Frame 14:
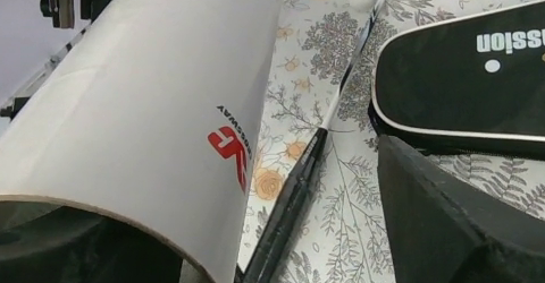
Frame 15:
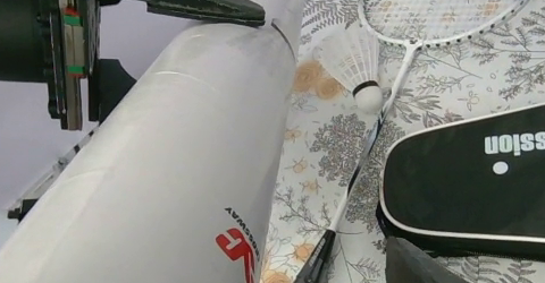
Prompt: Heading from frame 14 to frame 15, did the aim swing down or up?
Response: up

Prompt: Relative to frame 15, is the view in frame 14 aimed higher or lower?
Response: lower

